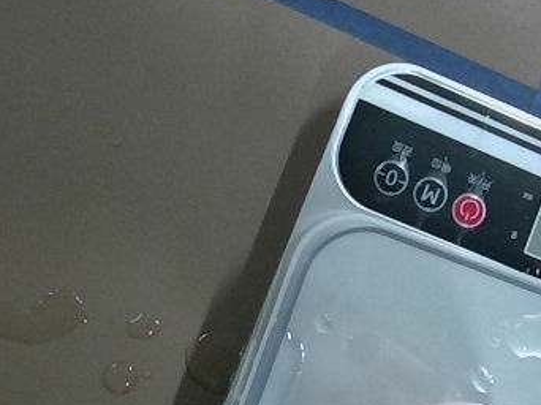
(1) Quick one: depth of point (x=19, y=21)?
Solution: From the viewpoint of this photo, point (x=19, y=21) is 25.3 centimeters away.
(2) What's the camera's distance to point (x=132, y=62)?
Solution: The depth of point (x=132, y=62) is 25.7 centimeters.
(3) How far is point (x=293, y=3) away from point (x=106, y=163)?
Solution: The distance separating point (x=293, y=3) and point (x=106, y=163) is roughly 8.6 centimeters.
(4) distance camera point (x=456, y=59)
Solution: In this image, the depth of point (x=456, y=59) is roughly 26.8 centimeters.
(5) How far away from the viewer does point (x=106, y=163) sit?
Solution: Point (x=106, y=163) is at a depth of 25.5 centimeters.
